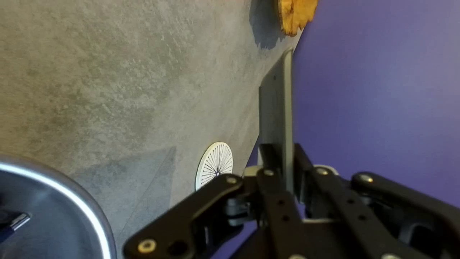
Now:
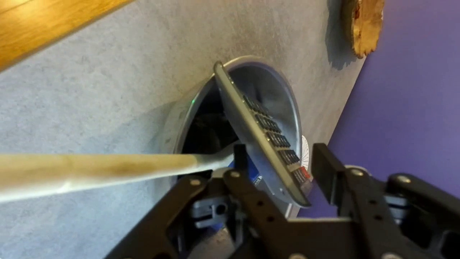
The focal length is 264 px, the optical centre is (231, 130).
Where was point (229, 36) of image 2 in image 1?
[70, 62]
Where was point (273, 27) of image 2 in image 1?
[161, 25]
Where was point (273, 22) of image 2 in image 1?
[160, 19]
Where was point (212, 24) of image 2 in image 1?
[25, 56]
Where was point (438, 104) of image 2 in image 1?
[370, 86]
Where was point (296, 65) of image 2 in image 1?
[207, 63]
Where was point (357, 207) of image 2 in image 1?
on the gripper
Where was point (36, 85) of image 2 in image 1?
out of view
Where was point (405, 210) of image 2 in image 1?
on the gripper
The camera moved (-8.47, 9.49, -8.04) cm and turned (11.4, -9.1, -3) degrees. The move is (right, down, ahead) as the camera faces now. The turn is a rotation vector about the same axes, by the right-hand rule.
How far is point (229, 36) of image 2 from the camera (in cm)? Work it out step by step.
In image 1: (70, 62)
Lens distortion: small
With the camera's turn undone = (70, 62) rotated by (-11.4, 9.1, 3) degrees = (129, 113)
Disparity in x = 129 - 229 = -100 px
Pixels from centre = 129 - 231 = -102 px
Depth = (focal length · move right - pixels from centre · move ahead) / disparity = (264 · (-8.47) - (-102) · (-8.04)) / (-100) = (-2236.08 - 820.08) / (-100) = -3056.16 / (-100) = 30.6 cm
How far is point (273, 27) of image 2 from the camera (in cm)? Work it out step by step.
In image 1: (161, 25)
Lens distortion: small
With the camera's turn undone = (161, 25) rotated by (-11.4, 9.1, 3) degrees = (211, 82)
Disparity in x = 211 - 273 = -62 px
Pixels from centre = 211 - 231 = -20 px
Depth = (focal length · move right - pixels from centre · move ahead) / disparity = (264 · (-8.47) - (-20) · (-8.04)) / (-62) = (-2236.08 - 160.8) / (-62) = -2396.88 / (-62) = 38.7 cm
